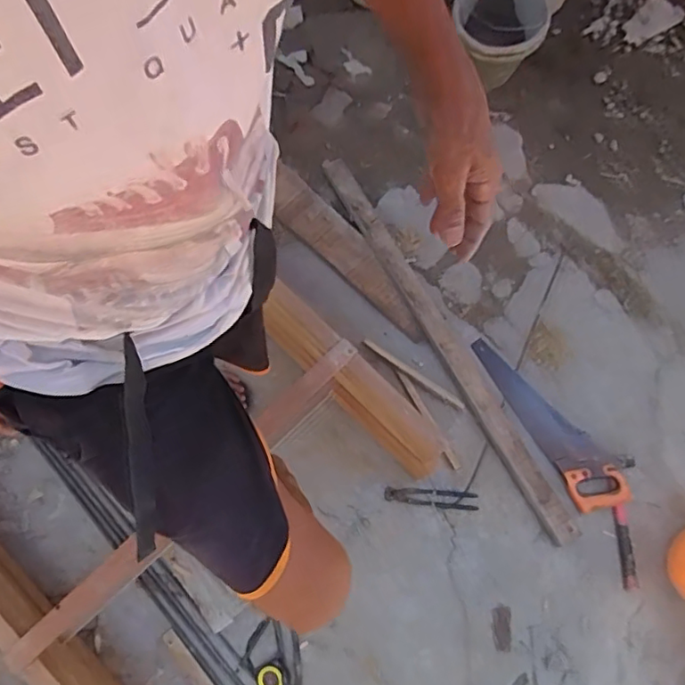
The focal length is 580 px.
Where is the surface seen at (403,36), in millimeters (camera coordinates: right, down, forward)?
(45, -237, 495)

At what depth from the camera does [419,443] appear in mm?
1224

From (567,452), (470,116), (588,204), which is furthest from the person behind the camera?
(588,204)

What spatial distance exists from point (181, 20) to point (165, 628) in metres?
1.254

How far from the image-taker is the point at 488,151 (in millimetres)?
534

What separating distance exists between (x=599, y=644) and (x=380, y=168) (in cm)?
128.1

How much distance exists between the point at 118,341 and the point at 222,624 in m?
0.923

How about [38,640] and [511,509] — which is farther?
[511,509]

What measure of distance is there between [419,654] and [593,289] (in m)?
0.995

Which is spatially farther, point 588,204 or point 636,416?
point 588,204

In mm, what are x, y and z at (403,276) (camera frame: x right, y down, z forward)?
(144, -152, 1499)

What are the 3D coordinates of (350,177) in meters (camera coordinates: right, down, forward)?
(0.012, -0.413, 1.574)

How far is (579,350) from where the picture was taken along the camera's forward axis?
1.495 meters

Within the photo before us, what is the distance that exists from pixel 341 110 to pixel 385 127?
131mm

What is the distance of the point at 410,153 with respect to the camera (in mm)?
1635

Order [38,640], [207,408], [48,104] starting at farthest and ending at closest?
1. [38,640]
2. [207,408]
3. [48,104]

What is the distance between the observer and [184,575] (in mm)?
1224

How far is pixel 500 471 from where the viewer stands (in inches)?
54.29

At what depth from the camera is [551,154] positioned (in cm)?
173.1

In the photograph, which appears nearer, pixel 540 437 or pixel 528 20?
pixel 540 437

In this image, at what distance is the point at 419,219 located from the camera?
1572 millimetres

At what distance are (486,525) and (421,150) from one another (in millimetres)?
979

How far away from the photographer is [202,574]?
1.211 m
